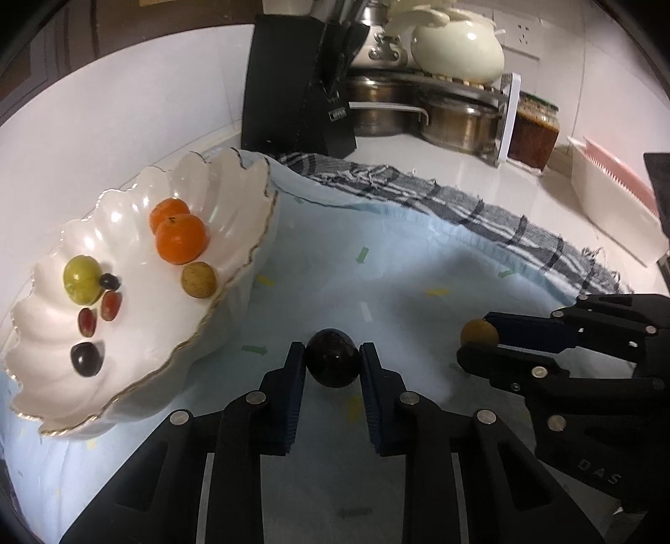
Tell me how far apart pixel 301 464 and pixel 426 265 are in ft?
0.505

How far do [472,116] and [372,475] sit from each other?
471mm

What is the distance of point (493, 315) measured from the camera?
127mm

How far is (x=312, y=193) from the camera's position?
0.267m

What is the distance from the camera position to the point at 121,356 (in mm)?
142

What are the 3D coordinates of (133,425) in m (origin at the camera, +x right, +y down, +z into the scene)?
(-0.130, 0.092, 0.112)

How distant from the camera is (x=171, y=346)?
14.8cm

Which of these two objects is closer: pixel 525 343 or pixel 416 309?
pixel 525 343

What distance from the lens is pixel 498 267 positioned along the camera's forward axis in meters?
0.173

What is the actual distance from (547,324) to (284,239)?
7.87 inches

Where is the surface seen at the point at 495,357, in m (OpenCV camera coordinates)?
(0.076, 0.034, 0.100)

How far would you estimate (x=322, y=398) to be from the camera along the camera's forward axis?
129 millimetres

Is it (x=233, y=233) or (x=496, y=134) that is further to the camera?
(x=496, y=134)

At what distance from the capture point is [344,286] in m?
0.176

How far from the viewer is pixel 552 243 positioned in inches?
7.85

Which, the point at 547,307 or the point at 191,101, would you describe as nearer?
the point at 547,307

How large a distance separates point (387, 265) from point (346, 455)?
130 millimetres

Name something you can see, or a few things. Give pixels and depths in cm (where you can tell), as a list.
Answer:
- pale blue cloth [377,268]: 18.4 cm
- scalloped white bowl [235,176]: 20.1 cm
- tan fruit [199,279]: 16.2 cm
- black knife block [292,84]: 23.9 cm
- dark plum [331,358]: 11.0 cm
- green fruit [82,279]
